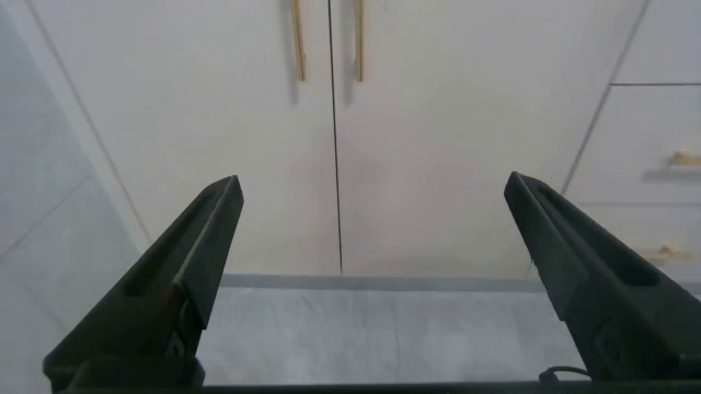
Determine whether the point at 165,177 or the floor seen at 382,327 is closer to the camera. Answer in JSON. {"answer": "point at 165,177"}
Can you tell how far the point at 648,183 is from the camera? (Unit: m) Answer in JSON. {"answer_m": 0.633}
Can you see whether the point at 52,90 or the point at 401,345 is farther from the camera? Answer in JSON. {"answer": "point at 401,345"}
